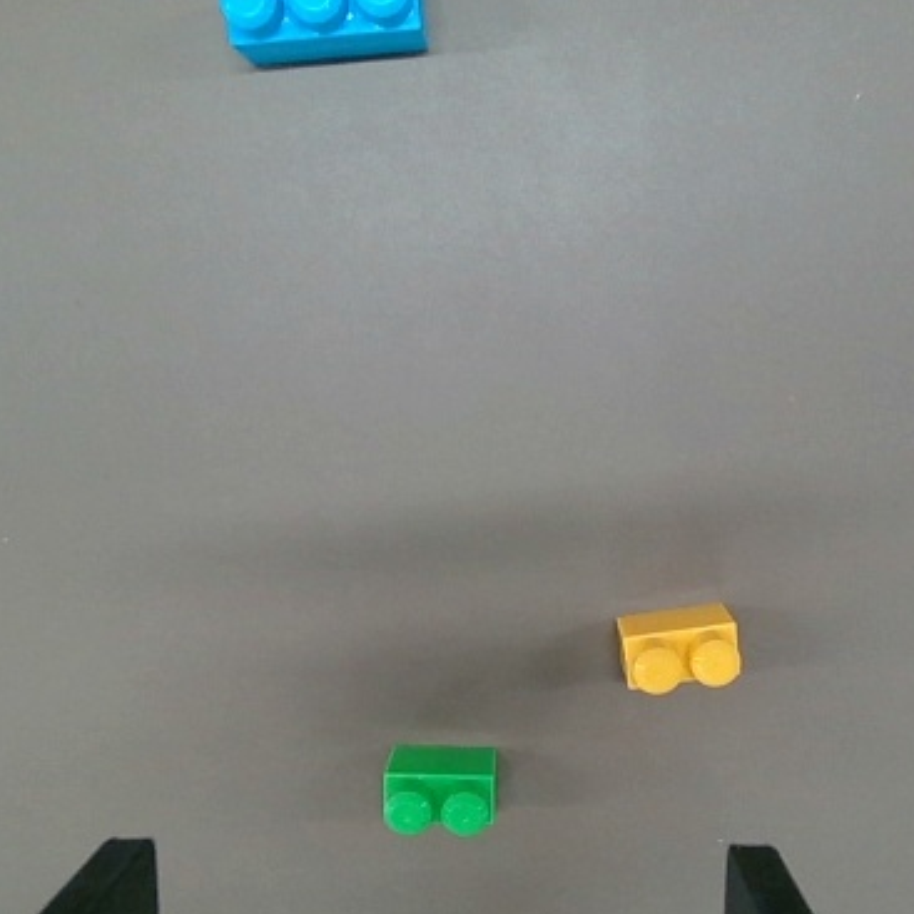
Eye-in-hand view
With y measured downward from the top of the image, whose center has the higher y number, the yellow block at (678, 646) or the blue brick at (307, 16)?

the yellow block

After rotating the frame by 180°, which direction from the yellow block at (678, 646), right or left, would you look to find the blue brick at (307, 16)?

right

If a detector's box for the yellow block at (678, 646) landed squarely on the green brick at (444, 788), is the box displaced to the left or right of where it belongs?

left

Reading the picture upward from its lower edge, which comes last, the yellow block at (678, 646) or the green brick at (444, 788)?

the yellow block

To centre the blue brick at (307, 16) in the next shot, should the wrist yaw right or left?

left

